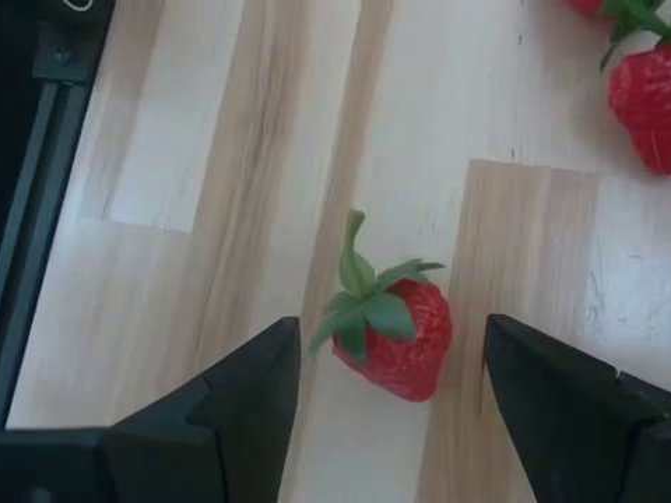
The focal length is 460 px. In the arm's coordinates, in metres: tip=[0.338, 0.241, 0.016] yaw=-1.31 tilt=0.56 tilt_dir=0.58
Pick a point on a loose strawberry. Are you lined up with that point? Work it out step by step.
Loose strawberry: at (390, 333)
Spot straight below the gripper: (397, 331)
Error right in the image ~ -0.002 m
Error up in the image ~ 0.000 m
Image right, in the arm's axes = (cos(yaw), sin(yaw)) = (cos(-1.31), sin(-1.31)) = (0.258, -0.966)
Image up, in the arm's axes = (-sin(yaw), cos(yaw)) = (0.966, 0.258)
Move = error right * image right + error up * image up = -0.002 * (0.258, -0.966) + 0.000 * (0.966, 0.258) = (-0.001, 0.002) m
Goal = tip + move = (0.338, 0.241) + (-0.001, 0.002) = (0.337, 0.243) m
Distance to move = sqrt((-0.001)**2 + 0.002**2) = 0.002 m
Lined up (within 0.02 m)? 0.002 < 0.02, so yes
